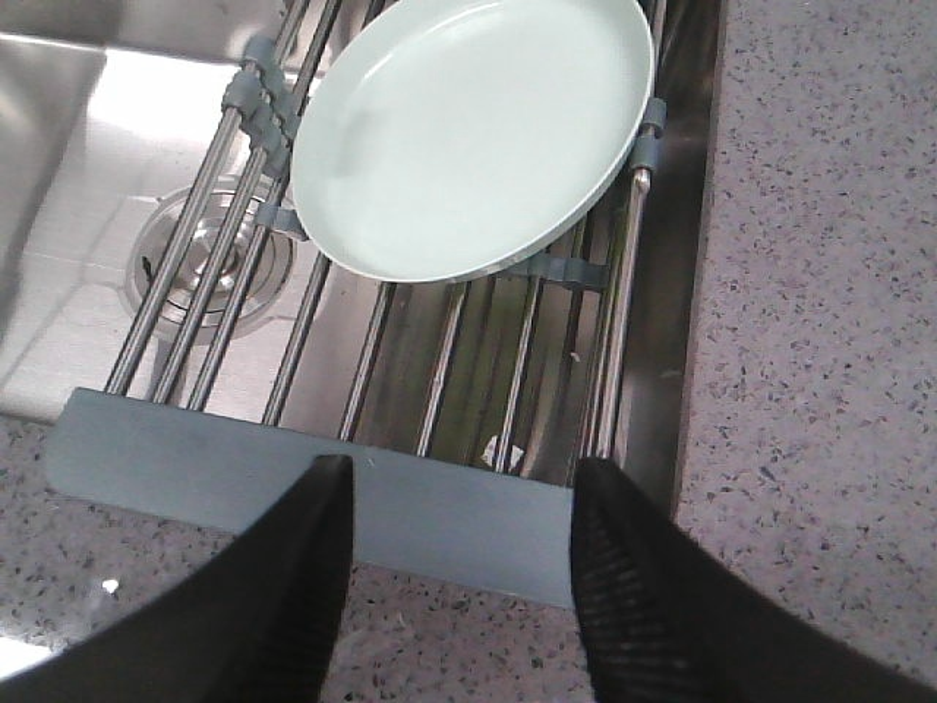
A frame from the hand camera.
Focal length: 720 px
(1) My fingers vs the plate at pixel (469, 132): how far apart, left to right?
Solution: From here, 0.005 metres to the right.
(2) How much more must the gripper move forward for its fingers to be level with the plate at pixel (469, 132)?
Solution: The plate at pixel (469, 132) is 0.273 metres ahead.
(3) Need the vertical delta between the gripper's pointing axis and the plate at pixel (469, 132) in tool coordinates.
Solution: I'd say 0.031 metres up.
